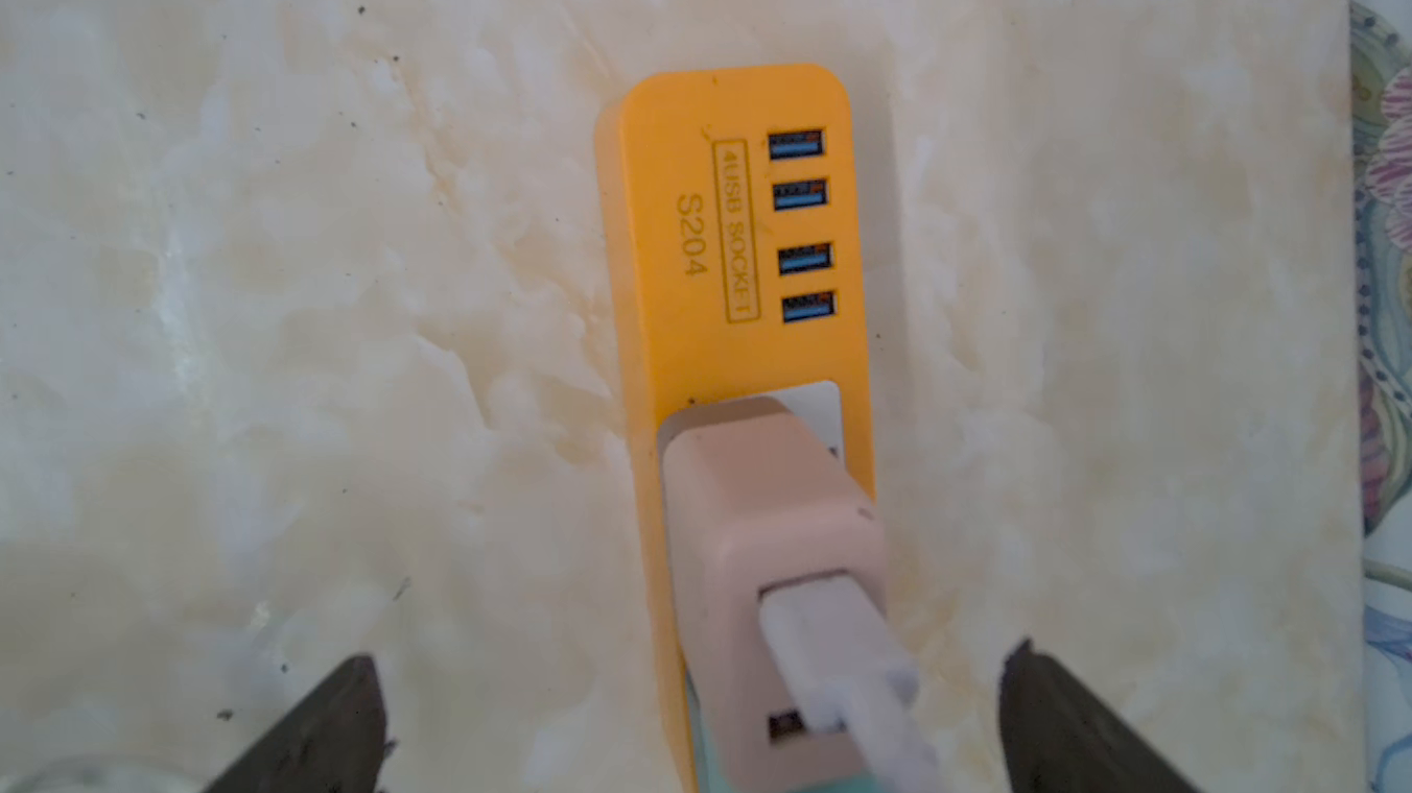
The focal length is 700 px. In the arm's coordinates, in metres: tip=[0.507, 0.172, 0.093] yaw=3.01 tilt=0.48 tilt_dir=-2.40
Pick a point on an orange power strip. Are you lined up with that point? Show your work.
Orange power strip: at (724, 227)
Going straight down, the gripper lands at: (596, 501)
Offset right in the image ≈ 0.020 m
Offset up in the image ≈ 0.061 m
Image right, in the arm's axes = (cos(yaw), sin(yaw)) = (cos(3.01), sin(3.01)) = (-0.991, 0.131)
Image up, in the arm's axes = (-sin(yaw), cos(yaw)) = (-0.131, -0.991)
Move = offset right · image right + offset up · image up = 0.020 · (-0.991, 0.131) + 0.061 · (-0.131, -0.991) = (-0.028, -0.058) m
Target = tip + move = (0.507, 0.172) + (-0.028, -0.058) = (0.479, 0.114) m
Length of the move = √((-0.028)² + (-0.058)²) = 0.064 m
Lined up (within 0.02 m)? 0.064 ≥ 0.02, so no
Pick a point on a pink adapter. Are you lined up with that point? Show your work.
Pink adapter: at (775, 529)
Going straight down, the gripper lands at: (596, 501)
Offset right in the image ≈ 0.012 m
Offset up in the image ≈ 0.021 m, ignoring height (the point only appears below the landing spot because of the viewpoint)
Image right, in the arm's axes = (cos(yaw), sin(yaw)) = (cos(3.01), sin(3.01)) = (-0.991, 0.131)
Image up, in the arm's axes = (-sin(yaw), cos(yaw)) = (-0.131, -0.991)
Move = offset right · image right + offset up · image up = 0.012 · (-0.991, 0.131) + 0.021 · (-0.131, -0.991) = (-0.015, -0.019) m
Target = tip + move = (0.507, 0.172) + (-0.015, -0.019) = (0.492, 0.153) m
Length of the move = √((-0.015)² + (-0.019)²) = 0.024 m
Lined up (within 0.02 m)? 0.024 ≥ 0.02, so no
